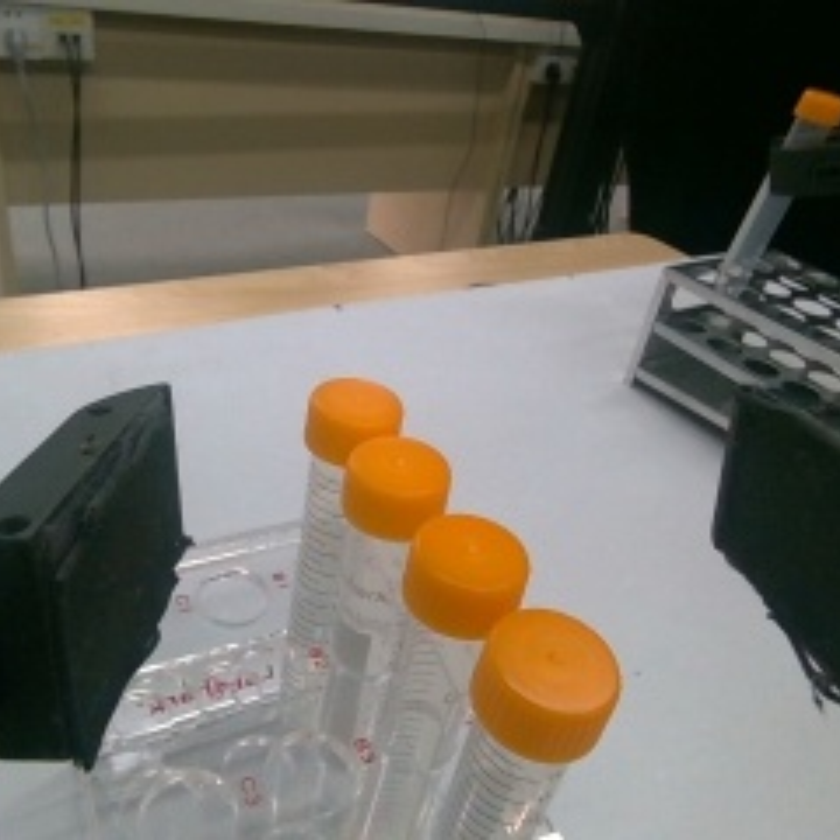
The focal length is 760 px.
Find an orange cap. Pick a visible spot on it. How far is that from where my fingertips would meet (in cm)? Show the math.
Where the fingertips would meet: at (437, 433), depth ≈ 11.2 cm
Orange cap: at (547, 680), depth ≈ 11.0 cm
Forward = object depth - fingertip depth = 11.0 - 11.2 = -0.2 cm
Right of the fingertips ≈ 1.6 cm
Down from the fingertips ≈ 3.6 cm
Distance = √(forward² + right² + down²) = √((-0.2)² + 1.6² + 3.6²) = 3.9 cm
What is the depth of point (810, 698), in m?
0.267
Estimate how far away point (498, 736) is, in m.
0.113
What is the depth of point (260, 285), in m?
0.533
